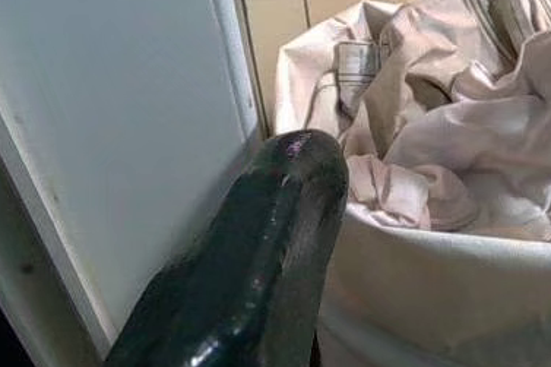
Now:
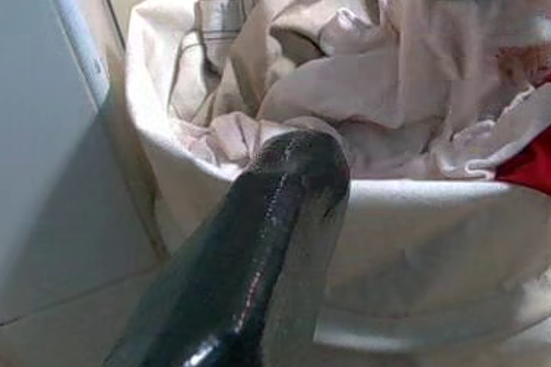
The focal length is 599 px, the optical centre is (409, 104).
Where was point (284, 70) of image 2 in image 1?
[413, 115]
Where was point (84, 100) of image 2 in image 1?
[234, 131]
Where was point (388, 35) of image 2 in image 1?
[520, 88]
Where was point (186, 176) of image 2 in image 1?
hidden
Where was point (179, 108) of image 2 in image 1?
hidden
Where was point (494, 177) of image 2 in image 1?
out of view
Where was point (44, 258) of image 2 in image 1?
hidden
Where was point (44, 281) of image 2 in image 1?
hidden
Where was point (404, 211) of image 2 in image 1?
[543, 274]
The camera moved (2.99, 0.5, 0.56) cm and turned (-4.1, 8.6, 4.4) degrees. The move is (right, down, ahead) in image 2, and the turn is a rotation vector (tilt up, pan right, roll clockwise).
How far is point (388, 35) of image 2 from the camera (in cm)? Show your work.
Same point in image 1: (520, 88)
Lens distortion: small
With the camera's turn undone = (520, 88) rotated by (4.1, -8.6, -4.4) degrees = (426, 41)
Disparity in x = 426 - 388 = 38 px
Pixels from centre = 426 - 409 = 17 px
Depth = (focal length * move right - pixels from centre * move ahead) / disparity = (599 * 2.99 - 17 * 0.56) / 38 = (1791.01 - 9.52) / 38 = 1781.49 / 38 = 46.9 cm
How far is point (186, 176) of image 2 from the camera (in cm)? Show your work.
Same point in image 1: hidden, so can't triangulate
Depth ~ 32.0 cm
